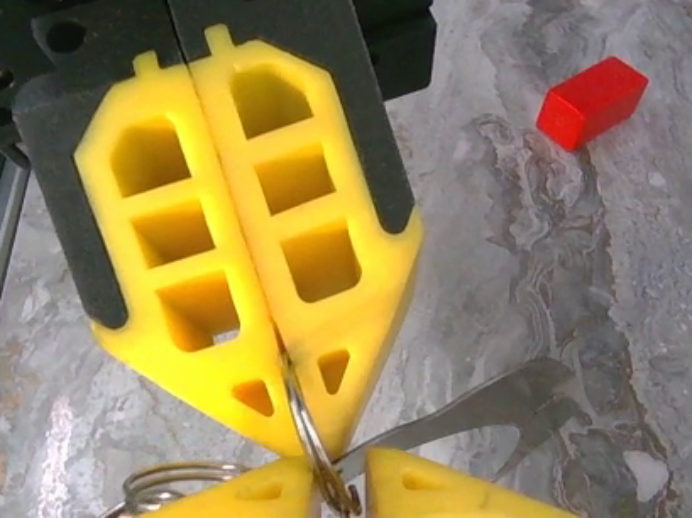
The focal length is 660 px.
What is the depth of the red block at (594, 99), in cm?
39.4
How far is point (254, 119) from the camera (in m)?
0.102
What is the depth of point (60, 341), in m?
0.313
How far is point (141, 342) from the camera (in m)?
0.095
